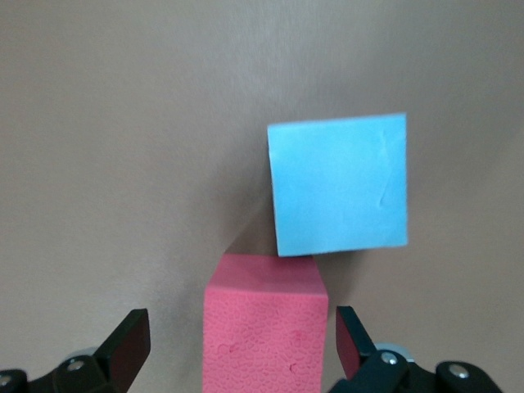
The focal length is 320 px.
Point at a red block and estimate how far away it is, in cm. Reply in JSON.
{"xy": [264, 328], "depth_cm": 15.5}
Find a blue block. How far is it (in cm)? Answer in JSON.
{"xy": [337, 184], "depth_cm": 14.0}
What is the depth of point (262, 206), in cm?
20.2
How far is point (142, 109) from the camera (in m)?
0.20
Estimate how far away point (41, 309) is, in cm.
21.6
